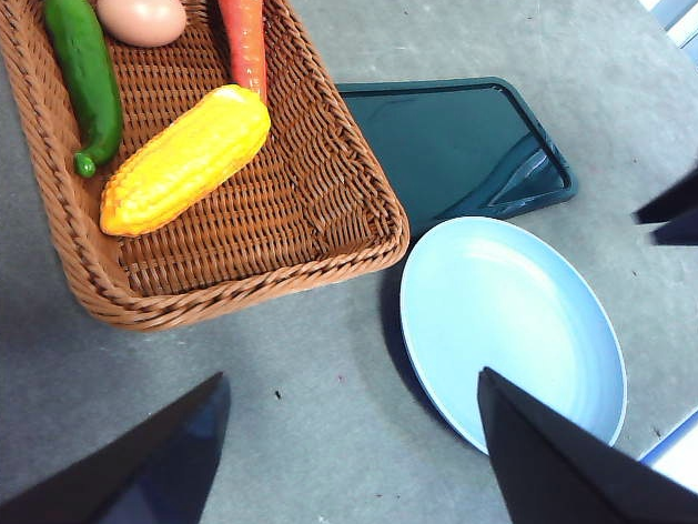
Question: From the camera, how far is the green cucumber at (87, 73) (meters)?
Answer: It's about 0.319 meters away.

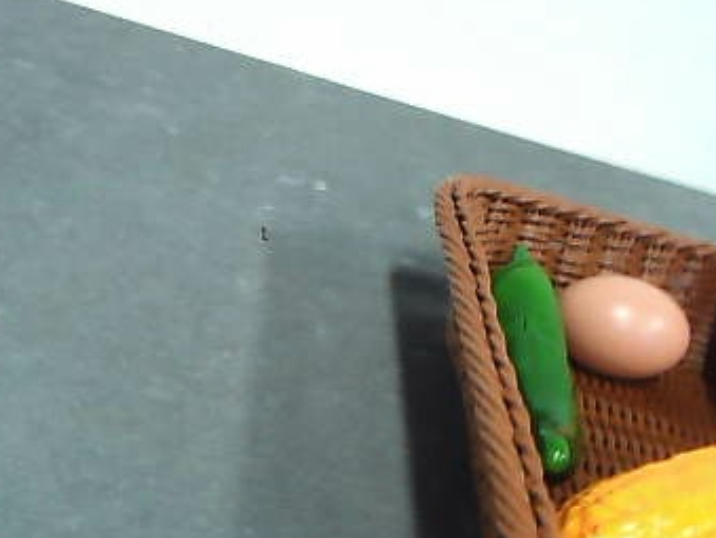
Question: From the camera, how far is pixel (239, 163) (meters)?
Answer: It's about 0.553 meters away.

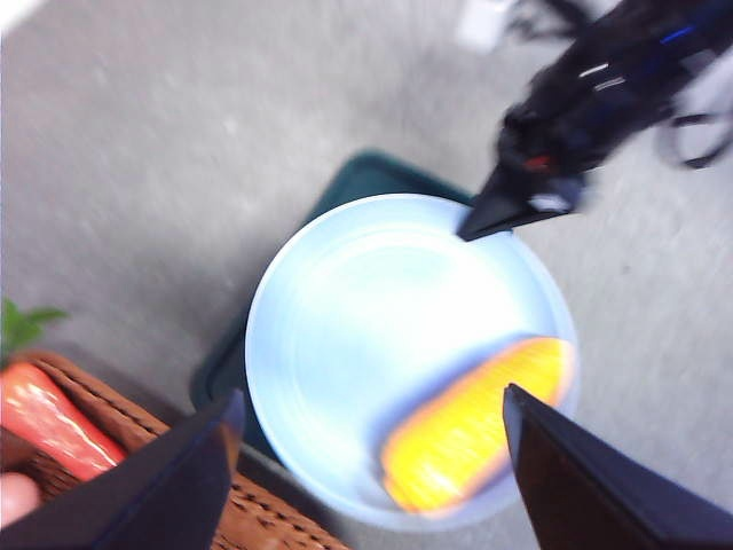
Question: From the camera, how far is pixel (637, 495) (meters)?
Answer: It's about 0.076 meters away.

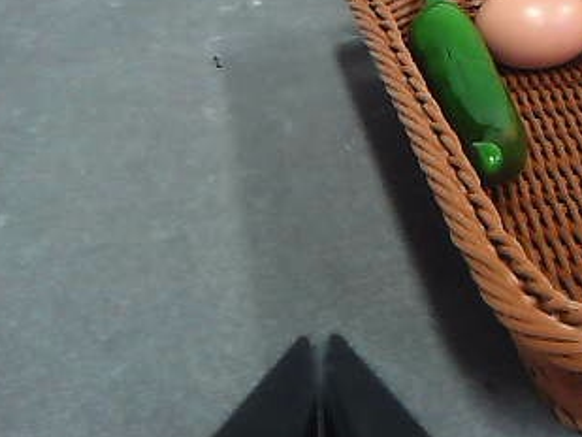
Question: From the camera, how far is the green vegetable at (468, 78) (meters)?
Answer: It's about 0.359 meters away.

